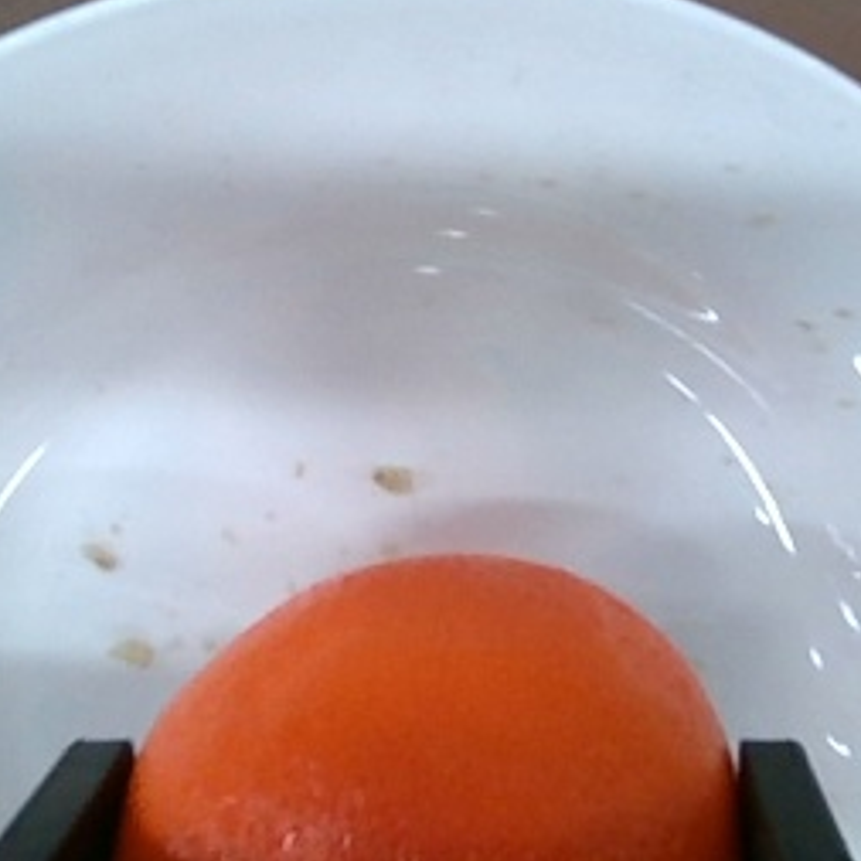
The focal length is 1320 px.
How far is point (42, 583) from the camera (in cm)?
19.9
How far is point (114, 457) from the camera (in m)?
0.196
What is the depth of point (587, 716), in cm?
13.8
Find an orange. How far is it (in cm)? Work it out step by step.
Location: (430, 828)
Opposite edges: (124, 825), (736, 825)
Size in the image = 736 - 124 = 612 px
Real size ~ 6.4 cm
Distance = focal length * real size / size in the image = 1320 * 6.4 / 612 = 13.8 cm
